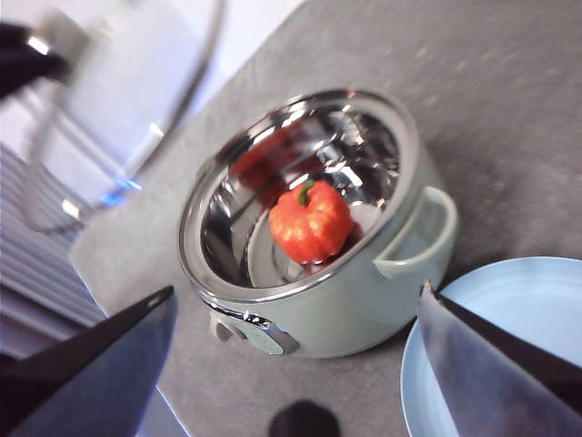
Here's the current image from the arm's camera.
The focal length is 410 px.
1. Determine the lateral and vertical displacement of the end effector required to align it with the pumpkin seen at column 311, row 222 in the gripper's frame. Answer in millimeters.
12 millimeters to the right / 64 millimeters down
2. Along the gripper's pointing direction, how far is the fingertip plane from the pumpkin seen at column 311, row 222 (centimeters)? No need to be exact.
22 centimeters
